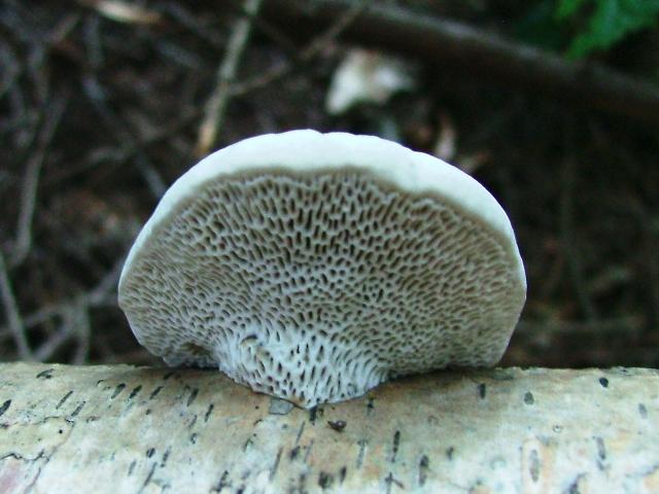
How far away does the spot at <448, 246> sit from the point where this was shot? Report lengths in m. 0.146 metres
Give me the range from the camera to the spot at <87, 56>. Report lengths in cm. 31.0 centimetres
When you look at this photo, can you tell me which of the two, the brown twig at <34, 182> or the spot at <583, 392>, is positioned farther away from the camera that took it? The brown twig at <34, 182>
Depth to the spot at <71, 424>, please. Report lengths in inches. 6.2 inches
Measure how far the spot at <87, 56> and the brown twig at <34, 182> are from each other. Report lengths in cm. 5.4 centimetres
